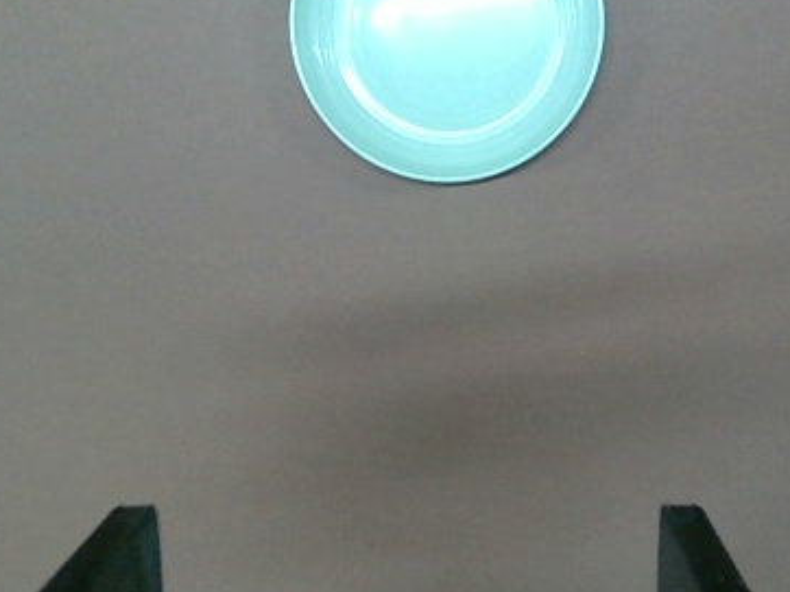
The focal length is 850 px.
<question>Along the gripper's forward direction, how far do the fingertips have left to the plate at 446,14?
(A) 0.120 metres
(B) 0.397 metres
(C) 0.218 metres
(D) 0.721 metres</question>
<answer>(B) 0.397 metres</answer>
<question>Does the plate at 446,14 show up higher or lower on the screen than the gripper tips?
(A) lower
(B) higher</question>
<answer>(B) higher</answer>
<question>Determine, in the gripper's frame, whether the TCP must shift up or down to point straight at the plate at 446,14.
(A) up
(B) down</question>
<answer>(A) up</answer>
